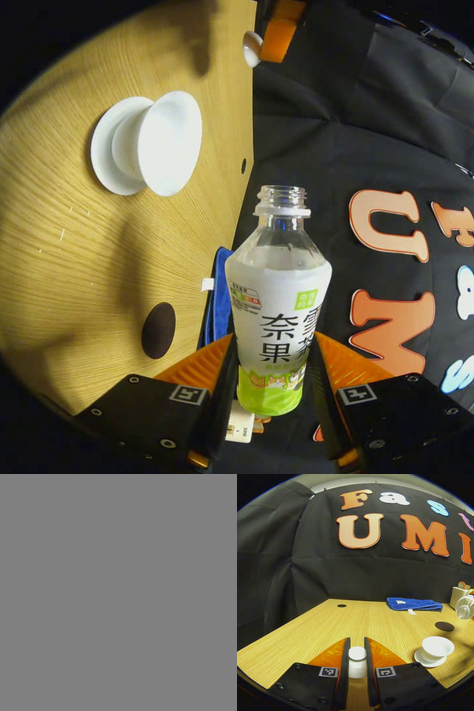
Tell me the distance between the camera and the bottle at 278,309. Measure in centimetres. 8.6
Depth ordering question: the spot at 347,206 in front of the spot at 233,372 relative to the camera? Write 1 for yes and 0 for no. 0
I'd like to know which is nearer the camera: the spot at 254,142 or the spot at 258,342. spot at 258,342
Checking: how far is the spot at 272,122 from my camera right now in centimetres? 72.3
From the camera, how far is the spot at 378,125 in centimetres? 61.3
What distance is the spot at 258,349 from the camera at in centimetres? 9.7
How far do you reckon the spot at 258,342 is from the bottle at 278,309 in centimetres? 2.8
